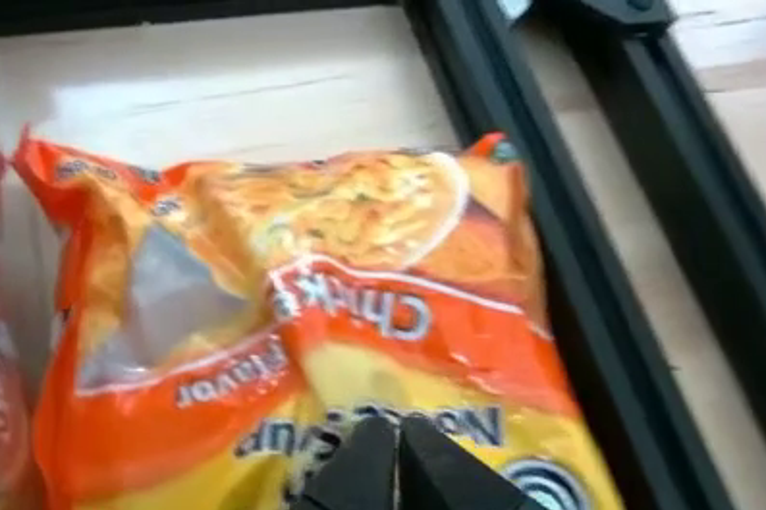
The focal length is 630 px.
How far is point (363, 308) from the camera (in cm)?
13.1
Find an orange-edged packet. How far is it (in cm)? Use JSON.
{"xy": [313, 368], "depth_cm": 12.2}
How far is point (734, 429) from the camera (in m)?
0.176
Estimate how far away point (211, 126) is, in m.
0.190
